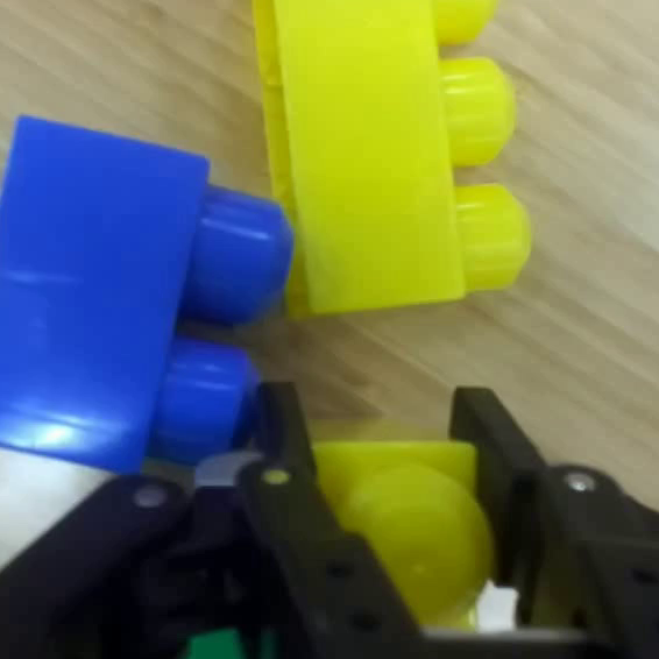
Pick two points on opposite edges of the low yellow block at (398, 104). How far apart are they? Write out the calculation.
Physical size ≈ 6.0 cm
Edges: (264, 119), (512, 92)
Apparent size = √((512 − 264)² + (119 − 92)²) = 249 px
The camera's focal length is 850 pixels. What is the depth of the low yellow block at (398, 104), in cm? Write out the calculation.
Distance from the camera = focal length × physical size / apparent size = 850 × 6.0 / 249 = 20.5 cm
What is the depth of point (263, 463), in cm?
13.0
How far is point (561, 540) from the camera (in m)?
0.110
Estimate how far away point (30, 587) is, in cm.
9.9
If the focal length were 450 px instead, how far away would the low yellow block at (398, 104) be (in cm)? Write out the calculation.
Distance from the camera = focal length × physical size / apparent size = 450 × 6.0 / 249 = 10.8 cm
